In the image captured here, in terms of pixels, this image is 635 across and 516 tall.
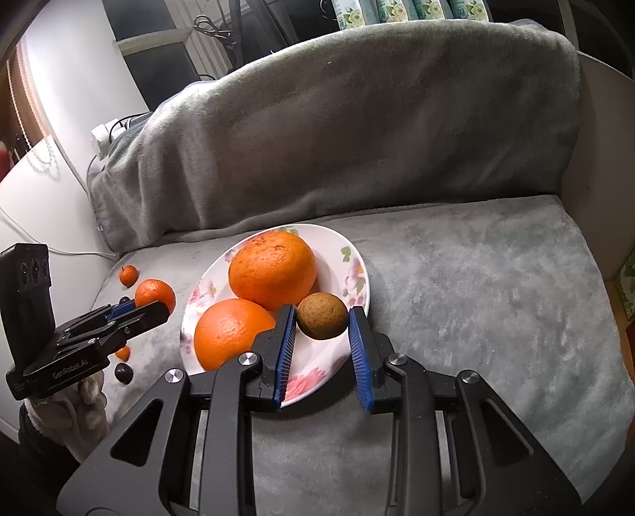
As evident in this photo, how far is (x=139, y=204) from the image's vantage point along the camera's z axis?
332 mm

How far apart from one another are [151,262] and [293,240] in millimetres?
343

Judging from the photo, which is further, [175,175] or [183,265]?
[183,265]

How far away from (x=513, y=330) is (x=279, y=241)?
195 millimetres

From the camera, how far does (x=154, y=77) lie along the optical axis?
57.3cm

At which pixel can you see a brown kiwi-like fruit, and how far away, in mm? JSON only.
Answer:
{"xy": [322, 315], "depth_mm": 114}

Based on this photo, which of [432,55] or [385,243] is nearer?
[432,55]

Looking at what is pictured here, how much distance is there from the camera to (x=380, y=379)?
7.2 centimetres

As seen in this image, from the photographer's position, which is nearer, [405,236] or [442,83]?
[442,83]

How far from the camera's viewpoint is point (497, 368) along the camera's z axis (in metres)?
0.118

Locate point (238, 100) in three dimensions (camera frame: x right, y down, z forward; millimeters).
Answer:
(-81, -150, 202)

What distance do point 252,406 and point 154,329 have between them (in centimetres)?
27.6

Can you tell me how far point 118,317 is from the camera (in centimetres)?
13.1

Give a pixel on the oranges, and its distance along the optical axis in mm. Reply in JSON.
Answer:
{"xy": [272, 269], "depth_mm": 176}

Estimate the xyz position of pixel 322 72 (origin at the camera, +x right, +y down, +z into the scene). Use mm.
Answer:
(2, -157, 175)

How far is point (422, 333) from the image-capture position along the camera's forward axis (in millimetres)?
160

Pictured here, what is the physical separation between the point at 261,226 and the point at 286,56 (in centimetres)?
21.8

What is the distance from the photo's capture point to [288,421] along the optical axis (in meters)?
0.143

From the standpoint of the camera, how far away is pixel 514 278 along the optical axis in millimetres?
153
